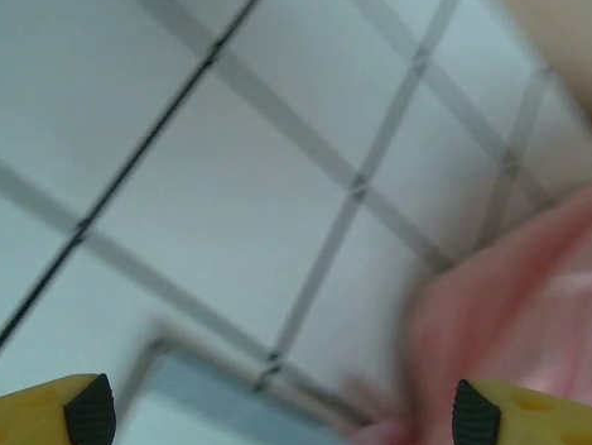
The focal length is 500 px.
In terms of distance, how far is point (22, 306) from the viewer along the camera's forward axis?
0.554ft

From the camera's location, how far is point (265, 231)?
0.229m

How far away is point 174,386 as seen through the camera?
196 millimetres

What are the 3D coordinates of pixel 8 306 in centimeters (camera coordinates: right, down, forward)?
(-9.9, 2.9, 16.7)

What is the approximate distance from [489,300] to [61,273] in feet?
0.633

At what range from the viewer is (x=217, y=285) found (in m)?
0.212

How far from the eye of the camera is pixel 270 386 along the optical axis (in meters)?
0.220

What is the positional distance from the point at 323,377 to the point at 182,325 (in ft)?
0.249

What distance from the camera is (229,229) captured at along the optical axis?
0.219 metres

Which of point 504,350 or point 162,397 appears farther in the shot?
point 504,350

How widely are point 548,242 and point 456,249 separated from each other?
5.1 centimetres

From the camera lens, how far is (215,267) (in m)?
0.213

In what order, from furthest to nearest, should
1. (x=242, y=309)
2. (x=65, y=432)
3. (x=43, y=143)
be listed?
(x=242, y=309), (x=43, y=143), (x=65, y=432)

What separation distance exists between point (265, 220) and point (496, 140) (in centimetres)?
19.4

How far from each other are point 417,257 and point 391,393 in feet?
0.246

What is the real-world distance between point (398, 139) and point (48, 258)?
0.194 meters

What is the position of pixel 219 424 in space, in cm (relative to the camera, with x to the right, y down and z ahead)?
(-3.2, 8.3, 20.4)

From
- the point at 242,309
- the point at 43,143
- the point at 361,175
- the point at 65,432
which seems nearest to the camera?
the point at 65,432

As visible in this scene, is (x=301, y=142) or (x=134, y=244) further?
(x=301, y=142)

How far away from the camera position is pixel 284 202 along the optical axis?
23.7 centimetres

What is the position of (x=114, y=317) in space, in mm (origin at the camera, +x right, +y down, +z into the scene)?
(-69, 36, 186)

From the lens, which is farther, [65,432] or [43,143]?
[43,143]

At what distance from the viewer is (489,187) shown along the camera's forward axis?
13.00 inches
